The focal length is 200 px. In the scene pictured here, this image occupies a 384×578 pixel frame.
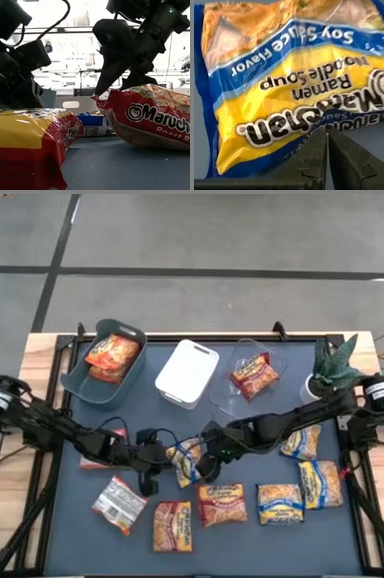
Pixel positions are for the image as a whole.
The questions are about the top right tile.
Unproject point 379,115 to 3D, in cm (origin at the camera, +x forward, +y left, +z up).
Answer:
(11.4, -5.3, -1.2)

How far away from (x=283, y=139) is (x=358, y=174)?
0.153 ft

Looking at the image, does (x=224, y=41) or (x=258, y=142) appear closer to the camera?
(x=258, y=142)

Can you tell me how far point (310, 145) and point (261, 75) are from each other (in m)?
0.046

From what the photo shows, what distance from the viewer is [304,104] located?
10.6 centimetres

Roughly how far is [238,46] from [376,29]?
8.6cm

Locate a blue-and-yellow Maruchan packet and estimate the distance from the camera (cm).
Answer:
(313, 74), 11.4 cm

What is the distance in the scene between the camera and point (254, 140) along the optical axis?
0.317 feet

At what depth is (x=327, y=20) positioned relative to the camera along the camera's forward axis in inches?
4.99

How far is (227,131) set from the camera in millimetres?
98

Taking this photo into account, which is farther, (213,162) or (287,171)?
(213,162)

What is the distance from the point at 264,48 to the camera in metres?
0.117

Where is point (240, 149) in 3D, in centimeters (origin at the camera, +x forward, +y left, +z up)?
(9.7, 2.2, -2.5)

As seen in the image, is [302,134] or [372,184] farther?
[302,134]

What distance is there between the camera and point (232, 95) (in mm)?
105

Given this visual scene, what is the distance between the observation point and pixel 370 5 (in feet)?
0.445

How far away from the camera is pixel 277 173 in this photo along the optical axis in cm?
6.3
